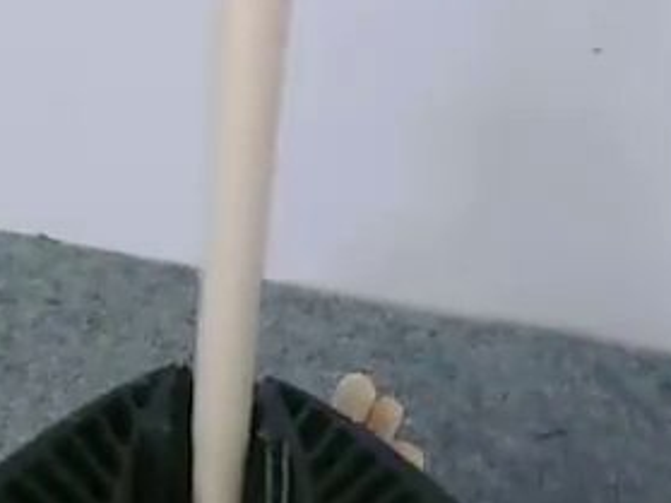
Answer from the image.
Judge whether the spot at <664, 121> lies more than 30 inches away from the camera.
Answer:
no
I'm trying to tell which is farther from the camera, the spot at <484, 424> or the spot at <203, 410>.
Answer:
the spot at <484, 424>
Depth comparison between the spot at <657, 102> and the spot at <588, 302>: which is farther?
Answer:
the spot at <588, 302>
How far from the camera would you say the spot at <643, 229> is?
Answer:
14.8 inches
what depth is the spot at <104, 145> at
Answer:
14.4 inches
